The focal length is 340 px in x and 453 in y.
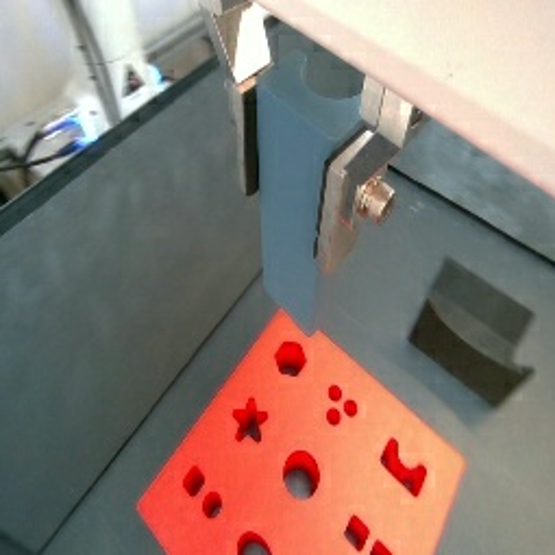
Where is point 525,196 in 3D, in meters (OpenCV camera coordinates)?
(0.383, -0.093, 0.528)

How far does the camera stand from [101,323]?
375 millimetres

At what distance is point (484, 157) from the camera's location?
549 millimetres

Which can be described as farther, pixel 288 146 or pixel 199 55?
pixel 199 55

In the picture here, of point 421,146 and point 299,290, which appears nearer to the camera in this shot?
point 299,290

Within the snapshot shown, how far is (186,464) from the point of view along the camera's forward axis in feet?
1.099

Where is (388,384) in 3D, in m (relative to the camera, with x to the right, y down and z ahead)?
(0.140, 0.101, 0.432)

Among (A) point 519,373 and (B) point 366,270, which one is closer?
(A) point 519,373

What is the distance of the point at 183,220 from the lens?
0.434 meters

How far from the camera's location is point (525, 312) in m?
0.441

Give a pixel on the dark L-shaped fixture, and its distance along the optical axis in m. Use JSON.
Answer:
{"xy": [473, 329], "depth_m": 0.460}

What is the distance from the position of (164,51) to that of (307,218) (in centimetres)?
90.5

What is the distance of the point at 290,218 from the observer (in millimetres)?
159

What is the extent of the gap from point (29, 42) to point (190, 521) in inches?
27.25

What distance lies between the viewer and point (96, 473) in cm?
37.0

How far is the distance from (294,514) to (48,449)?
25.5cm

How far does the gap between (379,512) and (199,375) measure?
239 mm

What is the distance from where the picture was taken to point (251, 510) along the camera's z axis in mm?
317
